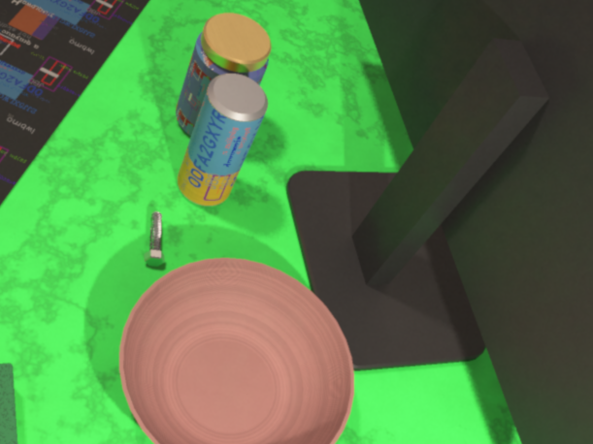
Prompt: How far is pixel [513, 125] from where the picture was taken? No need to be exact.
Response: ~56 centimeters

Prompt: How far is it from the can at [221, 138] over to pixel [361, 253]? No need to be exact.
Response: ~19 centimeters

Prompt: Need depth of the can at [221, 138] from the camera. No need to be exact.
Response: ~66 centimeters

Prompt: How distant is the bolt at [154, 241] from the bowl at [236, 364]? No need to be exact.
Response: ~13 centimeters

